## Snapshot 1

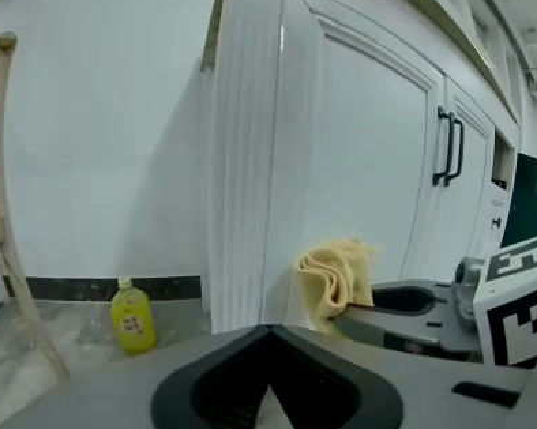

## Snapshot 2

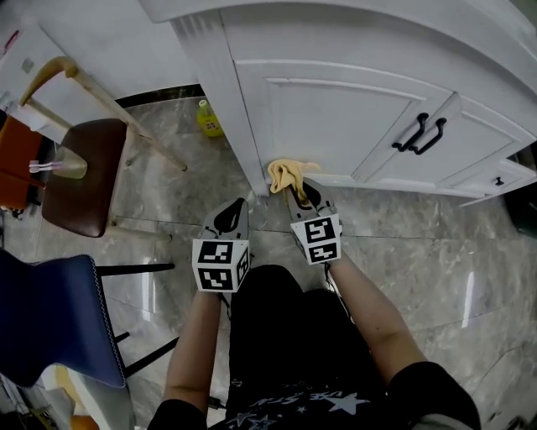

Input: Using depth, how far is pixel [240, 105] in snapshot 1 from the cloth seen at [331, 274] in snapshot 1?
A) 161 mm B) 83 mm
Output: A) 161 mm
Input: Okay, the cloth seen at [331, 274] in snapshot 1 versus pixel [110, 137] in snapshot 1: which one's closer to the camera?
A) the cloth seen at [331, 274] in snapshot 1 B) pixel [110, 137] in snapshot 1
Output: A) the cloth seen at [331, 274] in snapshot 1
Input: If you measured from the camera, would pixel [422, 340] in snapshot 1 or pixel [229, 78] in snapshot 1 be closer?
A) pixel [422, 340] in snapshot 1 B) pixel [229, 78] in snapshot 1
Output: A) pixel [422, 340] in snapshot 1
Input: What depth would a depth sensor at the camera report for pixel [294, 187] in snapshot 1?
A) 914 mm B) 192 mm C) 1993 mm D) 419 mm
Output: B) 192 mm
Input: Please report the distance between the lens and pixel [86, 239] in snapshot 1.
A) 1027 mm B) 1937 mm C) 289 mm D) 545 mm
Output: D) 545 mm
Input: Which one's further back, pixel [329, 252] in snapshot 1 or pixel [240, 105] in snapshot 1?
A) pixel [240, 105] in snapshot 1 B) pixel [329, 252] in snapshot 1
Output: B) pixel [329, 252] in snapshot 1
